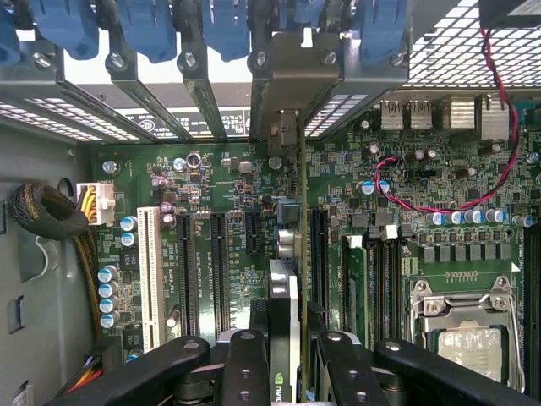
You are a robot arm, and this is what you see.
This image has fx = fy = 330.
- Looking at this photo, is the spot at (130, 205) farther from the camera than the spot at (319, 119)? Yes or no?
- Yes
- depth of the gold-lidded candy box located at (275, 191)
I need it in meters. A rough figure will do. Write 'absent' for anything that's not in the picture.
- absent
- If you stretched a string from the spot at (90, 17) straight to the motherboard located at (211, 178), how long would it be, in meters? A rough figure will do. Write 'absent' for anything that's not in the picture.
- 0.12 m
